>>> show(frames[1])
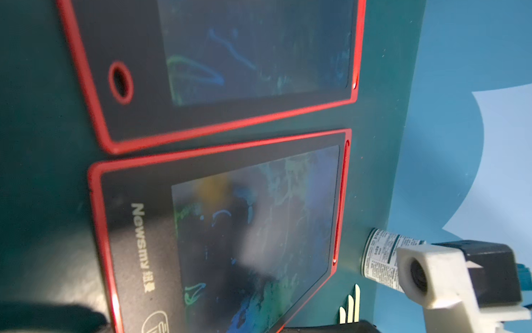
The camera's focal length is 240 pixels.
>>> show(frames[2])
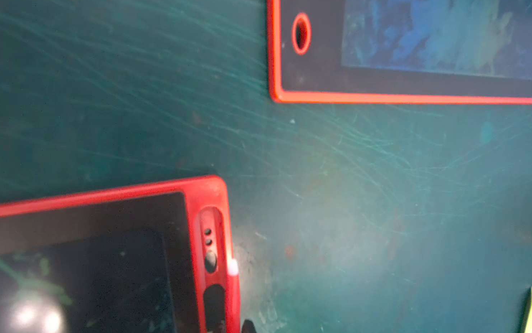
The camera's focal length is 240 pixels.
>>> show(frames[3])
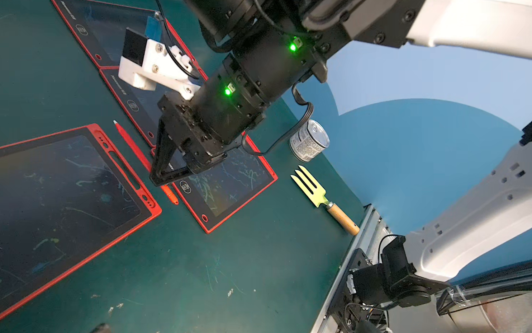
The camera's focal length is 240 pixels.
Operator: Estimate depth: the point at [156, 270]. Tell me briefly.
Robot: It's roughly 25.5 centimeters from the lens.
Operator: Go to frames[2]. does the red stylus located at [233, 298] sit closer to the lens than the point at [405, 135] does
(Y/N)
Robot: Y.
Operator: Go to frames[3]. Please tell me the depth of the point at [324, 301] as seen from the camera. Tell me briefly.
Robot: About 40.8 centimeters.
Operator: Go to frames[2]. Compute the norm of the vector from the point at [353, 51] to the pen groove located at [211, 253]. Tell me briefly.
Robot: I'd say 9.2 centimeters.
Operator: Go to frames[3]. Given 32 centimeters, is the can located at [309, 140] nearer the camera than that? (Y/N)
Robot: N.
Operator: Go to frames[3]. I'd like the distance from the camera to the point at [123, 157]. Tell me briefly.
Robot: That's 29.4 centimeters.
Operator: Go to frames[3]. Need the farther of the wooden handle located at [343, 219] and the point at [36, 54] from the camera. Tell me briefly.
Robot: The wooden handle located at [343, 219] is farther.
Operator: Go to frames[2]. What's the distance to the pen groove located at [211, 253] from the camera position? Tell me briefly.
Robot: I'd say 8.8 centimeters.
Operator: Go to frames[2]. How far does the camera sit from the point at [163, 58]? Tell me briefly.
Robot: Around 7.2 centimeters.
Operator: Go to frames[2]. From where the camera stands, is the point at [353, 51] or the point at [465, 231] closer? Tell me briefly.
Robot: the point at [353, 51]
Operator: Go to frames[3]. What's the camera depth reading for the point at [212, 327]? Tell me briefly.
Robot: Around 26.6 centimeters.
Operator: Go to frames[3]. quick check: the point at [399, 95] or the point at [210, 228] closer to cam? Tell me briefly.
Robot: Should be the point at [210, 228].
